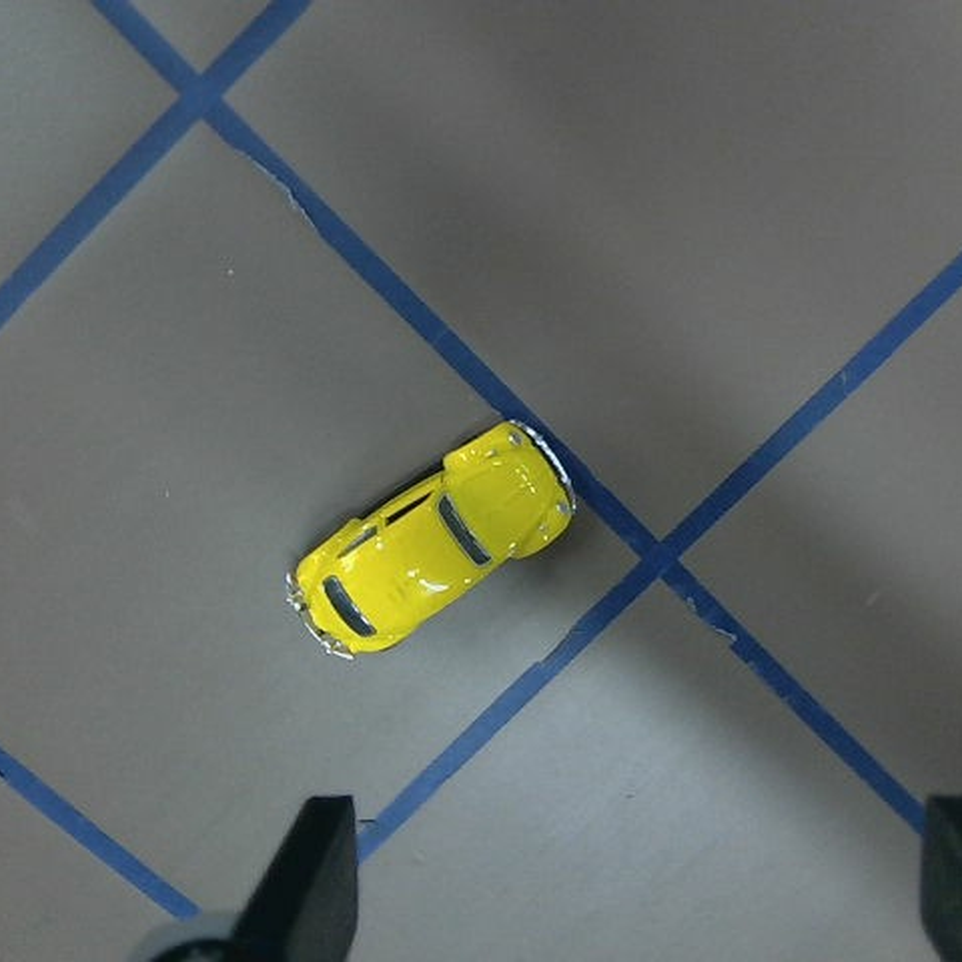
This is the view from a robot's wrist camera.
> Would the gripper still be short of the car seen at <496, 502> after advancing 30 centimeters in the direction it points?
No.
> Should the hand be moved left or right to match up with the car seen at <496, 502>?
Left.
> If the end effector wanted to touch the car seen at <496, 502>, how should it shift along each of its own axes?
3.6 centimeters left / 3.3 centimeters up / 17.5 centimeters forward.
